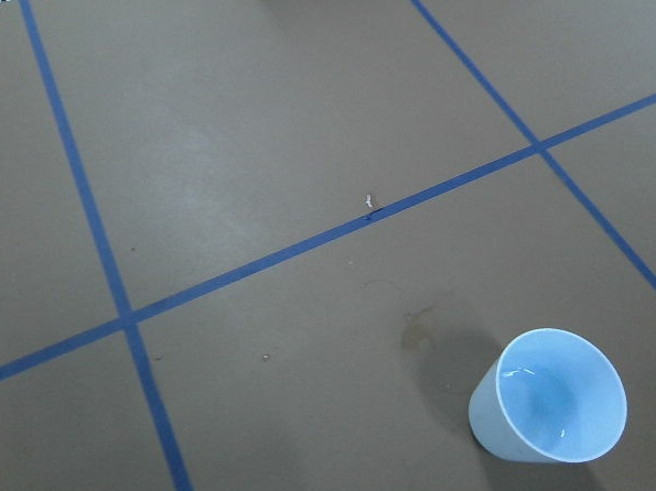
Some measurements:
camera range to the spot at pixel (580, 113) ... 23.0 in
camera range to the spot at pixel (423, 475) ... 13.2 in
camera range to the spot at pixel (154, 308) ... 15.0 in
depth to the spot at pixel (168, 455) ... 12.7 in
line length the spot at pixel (562, 221) to the spot at pixel (642, 87) ... 10.9 in
less depth (the spot at pixel (642, 87) vs the spot at pixel (523, 383)) ... the spot at pixel (523, 383)
